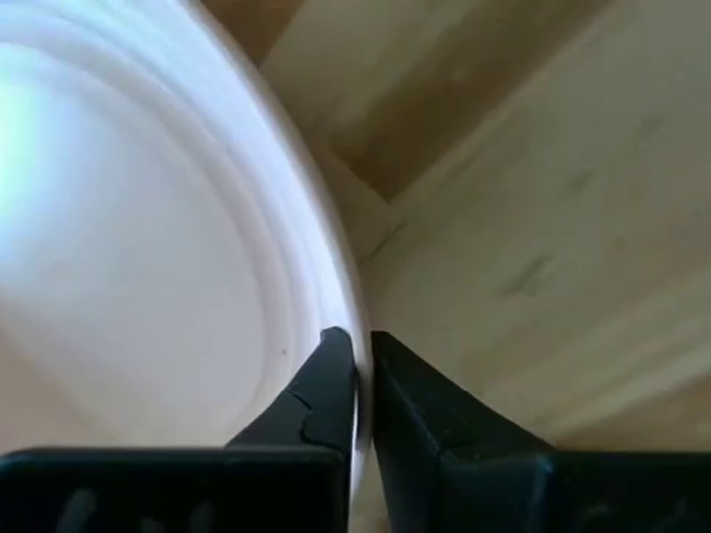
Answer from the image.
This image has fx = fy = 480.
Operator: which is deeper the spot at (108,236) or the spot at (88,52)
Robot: the spot at (108,236)
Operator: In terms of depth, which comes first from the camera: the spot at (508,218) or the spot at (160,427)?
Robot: the spot at (508,218)
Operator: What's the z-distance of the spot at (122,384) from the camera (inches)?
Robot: about 6.5 inches
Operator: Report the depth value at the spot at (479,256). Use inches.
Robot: about 4.8 inches
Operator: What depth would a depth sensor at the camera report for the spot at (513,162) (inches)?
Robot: about 4.3 inches
